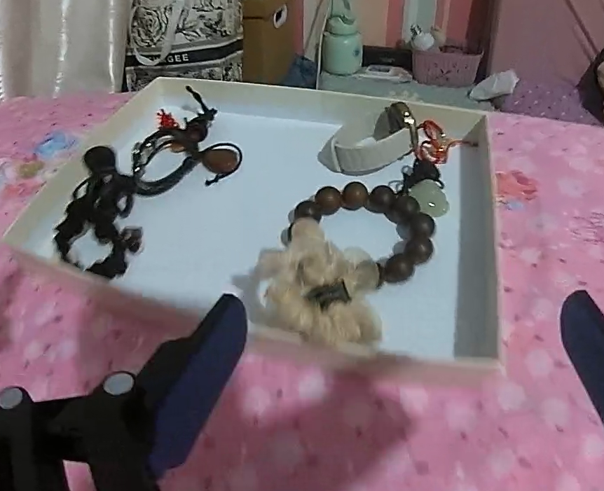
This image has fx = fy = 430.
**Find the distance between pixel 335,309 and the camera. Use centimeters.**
21.8 centimeters.

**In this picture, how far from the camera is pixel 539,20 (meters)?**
0.856 meters.

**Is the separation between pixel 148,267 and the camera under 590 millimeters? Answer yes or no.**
Yes.

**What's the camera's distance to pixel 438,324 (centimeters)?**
24.2 centimeters.

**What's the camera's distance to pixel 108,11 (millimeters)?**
610 millimeters.

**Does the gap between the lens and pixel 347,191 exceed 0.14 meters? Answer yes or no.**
Yes.

